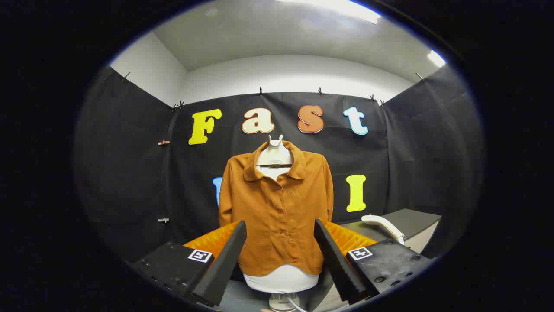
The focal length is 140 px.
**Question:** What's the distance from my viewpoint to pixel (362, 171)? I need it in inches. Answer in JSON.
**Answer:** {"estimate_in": 38.3}

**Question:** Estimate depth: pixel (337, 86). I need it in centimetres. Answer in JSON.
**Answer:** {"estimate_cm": 127.1}

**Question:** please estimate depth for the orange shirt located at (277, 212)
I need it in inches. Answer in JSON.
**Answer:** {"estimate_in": 18.4}

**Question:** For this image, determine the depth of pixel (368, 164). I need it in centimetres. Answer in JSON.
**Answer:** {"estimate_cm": 98.2}

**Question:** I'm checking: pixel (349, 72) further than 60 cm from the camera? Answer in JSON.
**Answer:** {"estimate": true}

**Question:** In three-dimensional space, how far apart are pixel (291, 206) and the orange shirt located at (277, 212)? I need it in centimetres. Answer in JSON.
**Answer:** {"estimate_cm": 5.5}

